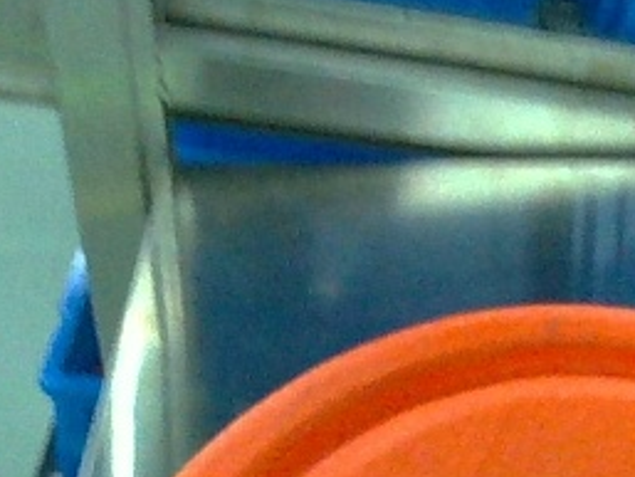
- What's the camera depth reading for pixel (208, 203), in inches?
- About 25 inches.
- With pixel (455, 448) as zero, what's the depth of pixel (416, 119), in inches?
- About 23 inches.
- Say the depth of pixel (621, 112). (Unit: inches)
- About 27 inches.
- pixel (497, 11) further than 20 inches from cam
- Yes.
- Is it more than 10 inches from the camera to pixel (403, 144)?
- Yes.
